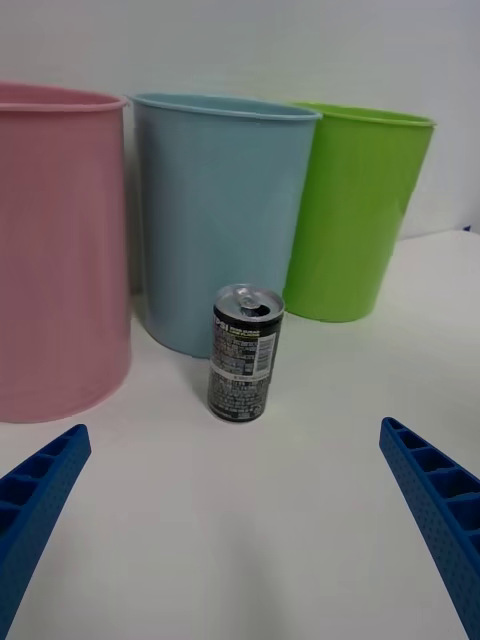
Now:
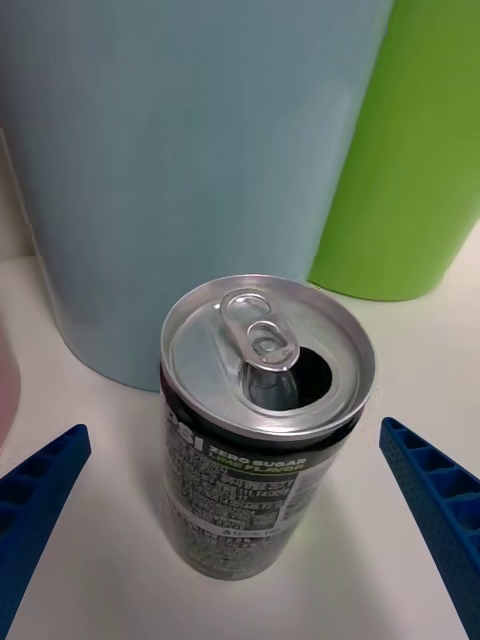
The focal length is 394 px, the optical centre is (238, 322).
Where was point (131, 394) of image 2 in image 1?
[188, 358]
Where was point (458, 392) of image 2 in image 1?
[366, 363]
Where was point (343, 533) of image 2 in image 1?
[292, 411]
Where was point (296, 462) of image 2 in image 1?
[256, 332]
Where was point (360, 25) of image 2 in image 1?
[285, 197]
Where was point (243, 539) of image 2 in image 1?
[241, 383]
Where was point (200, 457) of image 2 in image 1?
[226, 334]
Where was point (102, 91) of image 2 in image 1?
[193, 221]
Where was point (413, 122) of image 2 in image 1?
[329, 224]
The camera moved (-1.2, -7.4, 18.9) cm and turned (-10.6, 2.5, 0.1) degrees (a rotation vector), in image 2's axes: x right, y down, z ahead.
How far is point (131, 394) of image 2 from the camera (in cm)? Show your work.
In image 1: (188, 358)
Lens distortion: small
With the camera's turn undone = (188, 358) rotated by (10.6, -2.5, -0.1) degrees = (170, 285)
Disparity in y = 285 - 394 = -109 px
Pixels from centre = 285 - 322 = -37 px
Depth = (focal length * move down - pixels from centre * move ahead) / disparity = (394 * (-7.4) - (-37) * 18.9) / (-109) = (-2915.6 - (-699.3)) / (-109) = -2216.3 / (-109) = 20.3 cm
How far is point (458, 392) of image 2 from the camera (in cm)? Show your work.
In image 1: (366, 363)
Lens distortion: small
With the camera's turn undone = (366, 363) rotated by (10.6, -2.5, -0.1) degrees = (347, 290)
Disparity in x = 347 - 458 = -111 px
Pixels from centre = 347 - 238 = 109 px
Depth = (focal length * move right - pixels from centre * move ahead) / disparity = (394 * (-1.2) - 109 * 18.9) / (-111) = (-472.8 - 2060.1) / (-111) = -2532.9 / (-111) = 22.8 cm
